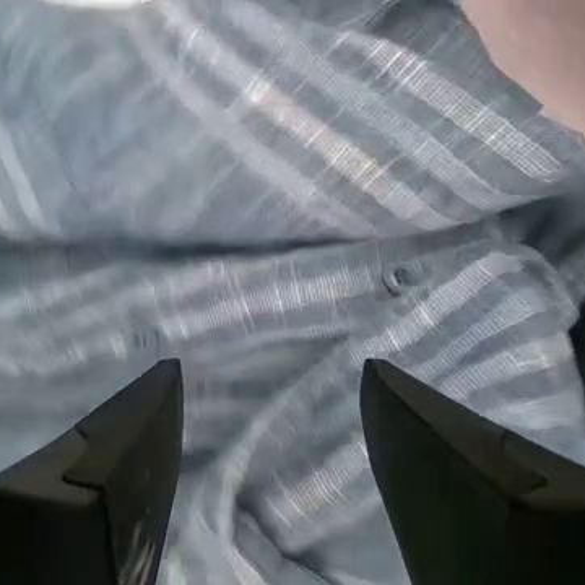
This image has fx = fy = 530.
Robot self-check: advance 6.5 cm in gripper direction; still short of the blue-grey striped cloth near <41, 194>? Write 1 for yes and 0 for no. 1
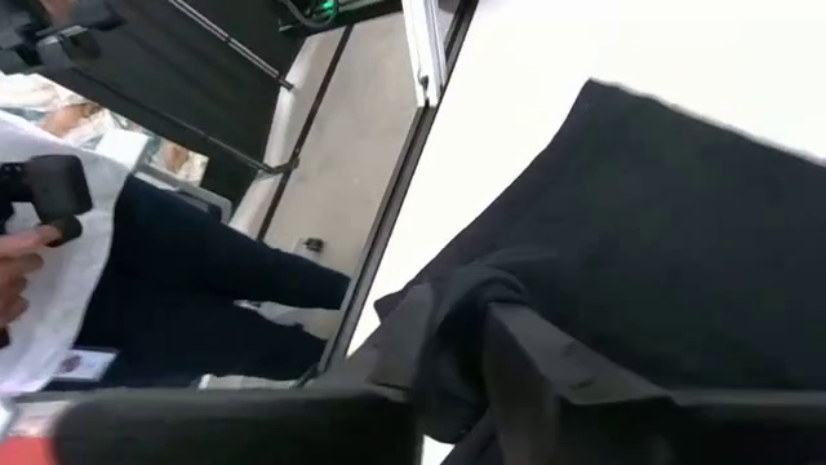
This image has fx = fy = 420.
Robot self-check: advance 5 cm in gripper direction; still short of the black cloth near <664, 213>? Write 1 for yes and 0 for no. 1
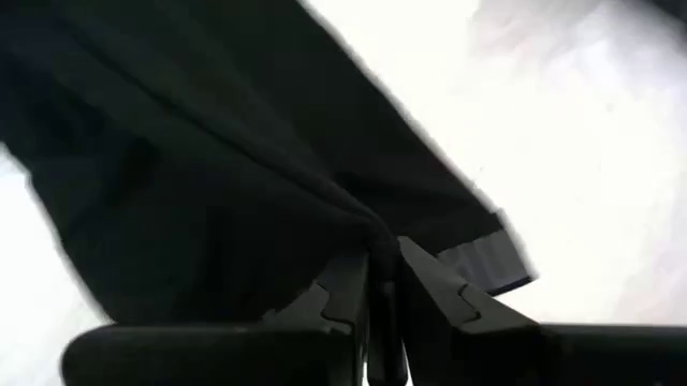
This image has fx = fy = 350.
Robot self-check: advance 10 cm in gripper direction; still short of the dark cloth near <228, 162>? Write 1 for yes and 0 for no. 0
